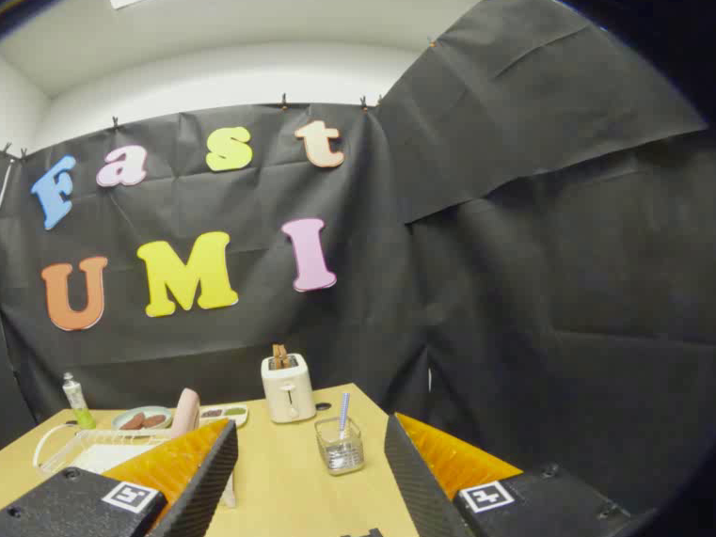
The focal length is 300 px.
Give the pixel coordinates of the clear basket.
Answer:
[341,447]

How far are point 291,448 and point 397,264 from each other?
89.1 centimetres

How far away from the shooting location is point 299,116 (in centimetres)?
123.0

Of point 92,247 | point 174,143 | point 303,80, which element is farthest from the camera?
point 303,80

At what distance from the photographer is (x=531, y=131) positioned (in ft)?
2.028

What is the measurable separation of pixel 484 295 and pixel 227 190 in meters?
1.007

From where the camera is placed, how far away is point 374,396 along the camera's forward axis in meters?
1.133

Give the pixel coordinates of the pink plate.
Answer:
(186, 412)

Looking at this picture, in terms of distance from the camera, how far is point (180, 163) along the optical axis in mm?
998

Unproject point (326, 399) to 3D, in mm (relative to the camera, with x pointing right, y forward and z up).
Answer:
(-86, 813, -439)

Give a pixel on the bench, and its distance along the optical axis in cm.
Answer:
(289, 511), 30.1 cm

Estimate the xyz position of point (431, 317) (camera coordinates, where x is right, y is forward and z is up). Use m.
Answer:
(0.299, 1.184, -0.218)

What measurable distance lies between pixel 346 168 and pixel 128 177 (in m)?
0.911

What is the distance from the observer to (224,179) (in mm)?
1061

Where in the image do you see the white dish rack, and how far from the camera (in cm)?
(81, 445), 36.5 cm

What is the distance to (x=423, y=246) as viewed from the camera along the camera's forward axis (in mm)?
1195

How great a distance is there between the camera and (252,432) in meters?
0.609

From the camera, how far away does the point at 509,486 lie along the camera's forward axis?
59 millimetres

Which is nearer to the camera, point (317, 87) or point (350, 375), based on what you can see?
point (350, 375)

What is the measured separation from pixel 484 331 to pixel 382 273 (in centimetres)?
48.5

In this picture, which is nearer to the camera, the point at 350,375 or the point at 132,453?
the point at 132,453
